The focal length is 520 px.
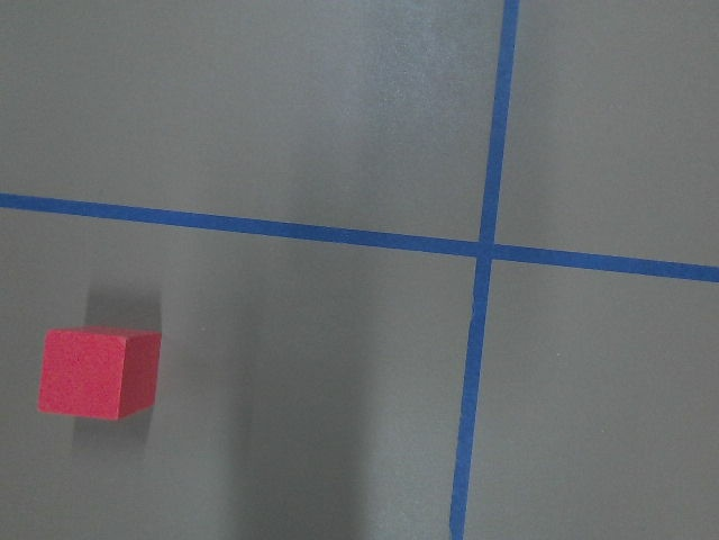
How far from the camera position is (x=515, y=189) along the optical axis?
0.35 meters

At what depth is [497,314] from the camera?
34.9cm

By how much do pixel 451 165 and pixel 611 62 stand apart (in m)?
0.13

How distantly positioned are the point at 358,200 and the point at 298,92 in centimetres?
8.7

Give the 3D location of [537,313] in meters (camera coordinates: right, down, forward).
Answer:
(0.119, 0.030, 0.347)

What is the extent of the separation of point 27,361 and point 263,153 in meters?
0.22

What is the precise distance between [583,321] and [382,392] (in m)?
0.14

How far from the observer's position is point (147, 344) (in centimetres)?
34.0

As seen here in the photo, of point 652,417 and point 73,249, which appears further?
point 73,249

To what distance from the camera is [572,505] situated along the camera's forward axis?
1.116 feet

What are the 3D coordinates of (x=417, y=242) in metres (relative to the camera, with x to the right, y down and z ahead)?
(0.039, -0.017, 0.353)

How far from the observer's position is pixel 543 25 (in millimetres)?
357

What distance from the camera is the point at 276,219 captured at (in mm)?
359

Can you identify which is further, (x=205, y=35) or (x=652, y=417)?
(x=205, y=35)

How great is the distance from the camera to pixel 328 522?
347mm

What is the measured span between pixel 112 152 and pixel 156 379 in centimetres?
16.3

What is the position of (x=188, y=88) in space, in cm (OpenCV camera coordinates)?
(-12.1, -12.7, 36.7)

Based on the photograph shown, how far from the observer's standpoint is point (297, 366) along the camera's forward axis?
35.4 centimetres

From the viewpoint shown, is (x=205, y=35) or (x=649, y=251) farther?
(x=205, y=35)

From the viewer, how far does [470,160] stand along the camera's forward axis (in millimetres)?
355

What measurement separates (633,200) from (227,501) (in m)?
0.34
